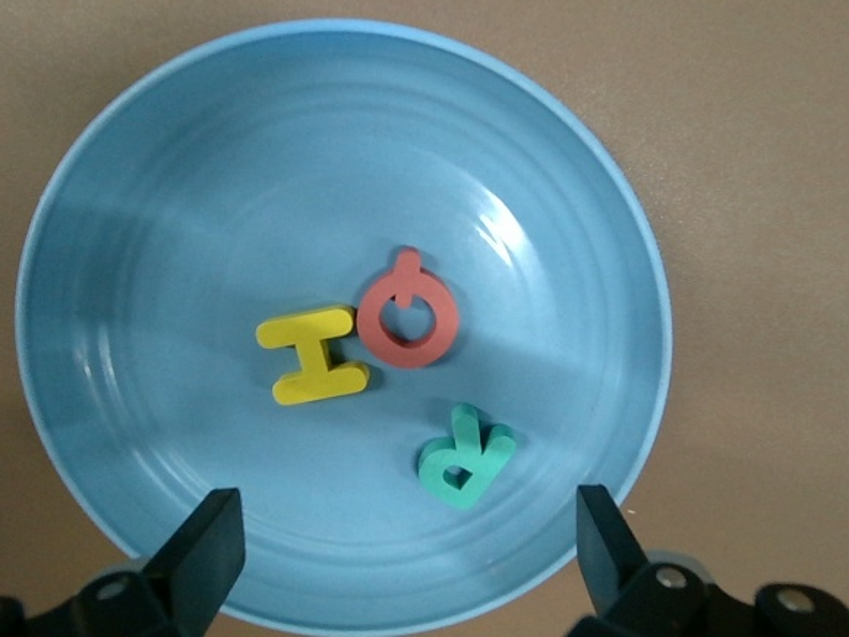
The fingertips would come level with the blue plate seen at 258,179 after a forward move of 2.6cm.
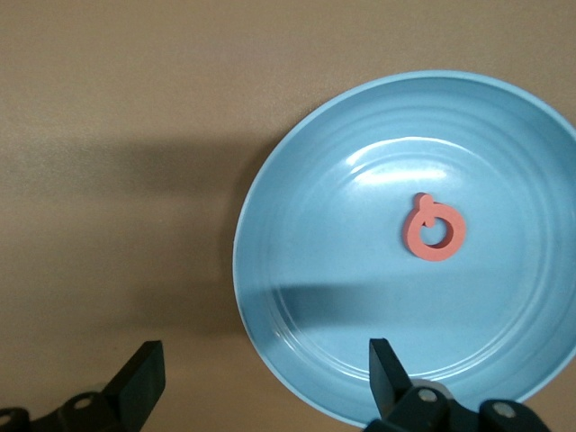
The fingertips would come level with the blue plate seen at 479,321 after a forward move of 4.2cm.
